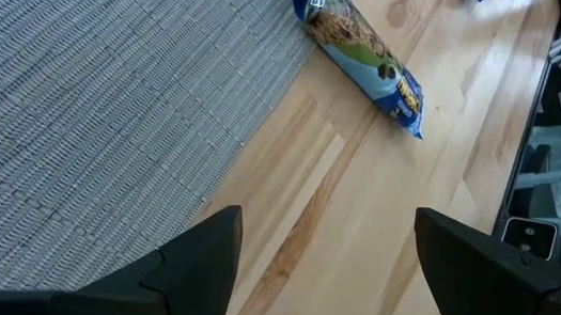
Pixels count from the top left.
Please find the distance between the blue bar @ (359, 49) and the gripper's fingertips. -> roughly 4.5 inches
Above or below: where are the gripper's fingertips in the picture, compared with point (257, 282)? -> above
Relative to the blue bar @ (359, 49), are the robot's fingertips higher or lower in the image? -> lower
